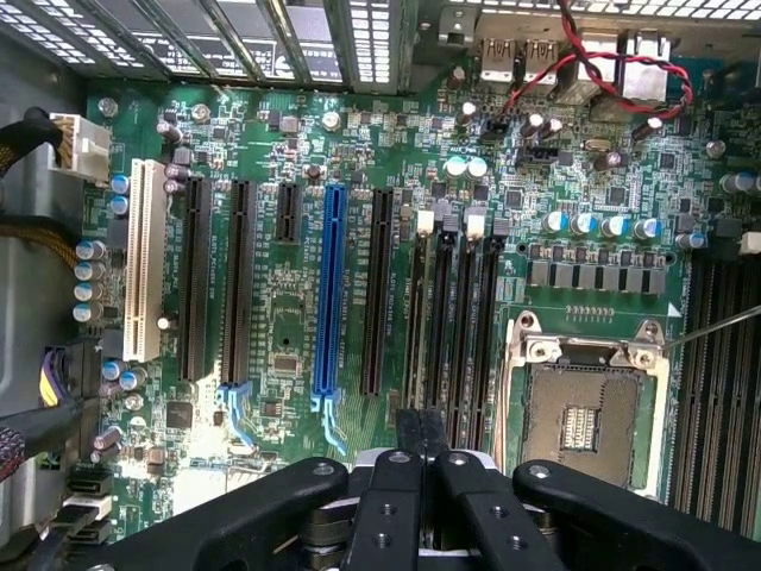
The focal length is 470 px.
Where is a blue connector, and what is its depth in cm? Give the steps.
Pixel: (329, 297)
Opposite edges: (324, 398), (337, 184)
Span in pixels = √((337 − 324)² + (398 − 184)²) = 214 px
Actual span ≈ 9.1 cm
Distance from the camera = focal length × actual span ÷ span in pixels = 470 × 9.1 ÷ 214 = 20.0 cm
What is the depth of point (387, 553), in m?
0.073
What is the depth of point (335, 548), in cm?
9.9
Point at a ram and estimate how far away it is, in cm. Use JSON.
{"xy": [417, 321], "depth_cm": 20.8}
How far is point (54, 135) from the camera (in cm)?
16.2
